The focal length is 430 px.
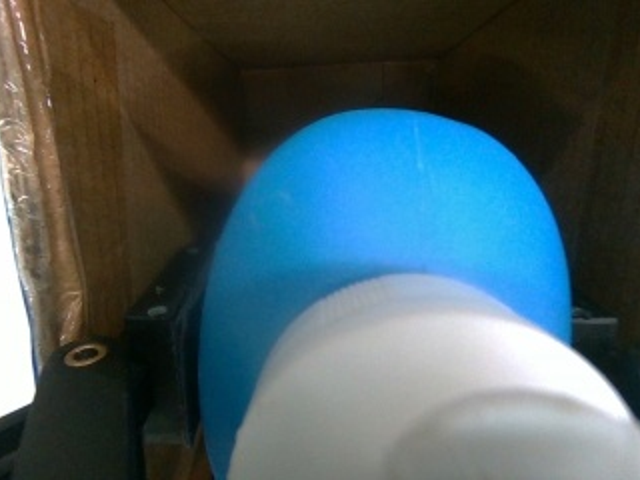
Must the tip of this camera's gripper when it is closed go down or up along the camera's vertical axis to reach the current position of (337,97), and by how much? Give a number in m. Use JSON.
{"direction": "up", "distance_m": 0.076}

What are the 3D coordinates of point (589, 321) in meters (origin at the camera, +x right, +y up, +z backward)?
(0.053, -0.016, -0.088)

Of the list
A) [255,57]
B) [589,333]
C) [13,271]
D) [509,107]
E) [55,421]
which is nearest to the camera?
[55,421]

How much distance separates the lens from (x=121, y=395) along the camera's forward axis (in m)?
0.070

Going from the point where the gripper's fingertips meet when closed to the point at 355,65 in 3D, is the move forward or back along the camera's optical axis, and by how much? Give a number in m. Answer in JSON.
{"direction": "forward", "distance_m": 0.095}

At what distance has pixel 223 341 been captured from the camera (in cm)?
8.2

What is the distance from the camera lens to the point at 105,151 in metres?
0.088

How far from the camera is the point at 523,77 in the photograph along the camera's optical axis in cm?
12.8

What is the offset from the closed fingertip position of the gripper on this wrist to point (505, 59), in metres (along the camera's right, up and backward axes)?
(0.053, 0.064, -0.027)

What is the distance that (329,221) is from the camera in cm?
7.7

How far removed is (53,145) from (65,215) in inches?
0.50

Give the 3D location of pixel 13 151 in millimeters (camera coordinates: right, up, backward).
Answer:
(-53, 15, -72)

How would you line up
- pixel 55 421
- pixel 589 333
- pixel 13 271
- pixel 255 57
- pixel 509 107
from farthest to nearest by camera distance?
pixel 13 271
pixel 255 57
pixel 509 107
pixel 589 333
pixel 55 421

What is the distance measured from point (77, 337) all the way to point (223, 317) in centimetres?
2.9

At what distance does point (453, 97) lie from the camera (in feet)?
0.606

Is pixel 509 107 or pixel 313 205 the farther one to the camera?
pixel 509 107

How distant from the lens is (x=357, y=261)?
7.6 centimetres

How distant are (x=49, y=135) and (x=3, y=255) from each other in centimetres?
20.1

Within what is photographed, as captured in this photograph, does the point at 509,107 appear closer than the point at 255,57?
Yes

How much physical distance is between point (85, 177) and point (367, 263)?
5.7cm

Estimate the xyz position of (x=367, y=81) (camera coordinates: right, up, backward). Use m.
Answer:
(0.022, 0.077, -0.210)

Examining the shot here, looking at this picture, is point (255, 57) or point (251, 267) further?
point (255, 57)

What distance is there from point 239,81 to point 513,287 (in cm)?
16.1

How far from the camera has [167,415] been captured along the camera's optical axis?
0.084 metres

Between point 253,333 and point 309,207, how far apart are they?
0.025 m

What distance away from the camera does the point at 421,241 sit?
7.7 centimetres

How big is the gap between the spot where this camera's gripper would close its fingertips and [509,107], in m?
0.076
